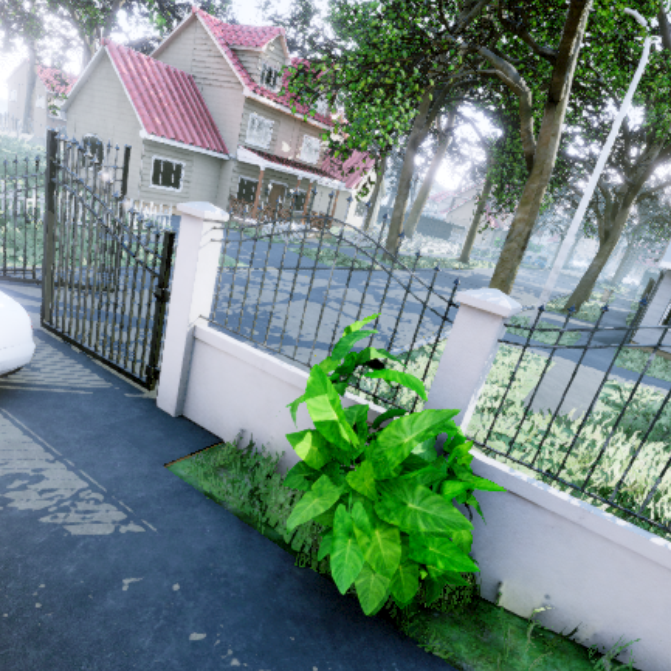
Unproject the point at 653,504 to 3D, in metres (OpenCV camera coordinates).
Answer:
(4.06, 2.20, 6.54)

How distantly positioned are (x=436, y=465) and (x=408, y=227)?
49036mm

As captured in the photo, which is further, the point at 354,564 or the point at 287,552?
the point at 287,552

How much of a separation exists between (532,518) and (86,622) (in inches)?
139

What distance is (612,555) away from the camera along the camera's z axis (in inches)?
153

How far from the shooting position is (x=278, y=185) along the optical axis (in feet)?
98.3

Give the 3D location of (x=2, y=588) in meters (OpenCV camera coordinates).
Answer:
(-2.35, 1.78, 3.16)

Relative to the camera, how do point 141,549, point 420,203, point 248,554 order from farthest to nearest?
1. point 420,203
2. point 248,554
3. point 141,549

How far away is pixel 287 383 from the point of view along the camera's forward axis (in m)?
5.29

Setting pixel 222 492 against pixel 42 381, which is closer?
pixel 222 492

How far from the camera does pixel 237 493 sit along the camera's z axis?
490 centimetres

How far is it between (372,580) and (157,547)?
1859 millimetres

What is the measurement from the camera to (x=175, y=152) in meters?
24.0

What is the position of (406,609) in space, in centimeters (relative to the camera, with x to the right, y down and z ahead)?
(55, 216, 375)

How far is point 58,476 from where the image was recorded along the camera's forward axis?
4430mm

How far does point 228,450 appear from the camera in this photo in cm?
578

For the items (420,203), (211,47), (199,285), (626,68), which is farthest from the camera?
(420,203)

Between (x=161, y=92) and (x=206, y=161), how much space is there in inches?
141

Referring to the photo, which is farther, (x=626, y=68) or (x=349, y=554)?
(x=626, y=68)

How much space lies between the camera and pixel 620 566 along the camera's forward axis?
3.88 metres

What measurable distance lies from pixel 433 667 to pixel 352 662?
2.09 feet

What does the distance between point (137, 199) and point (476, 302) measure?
2250cm

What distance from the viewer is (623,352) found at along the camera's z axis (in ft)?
61.7
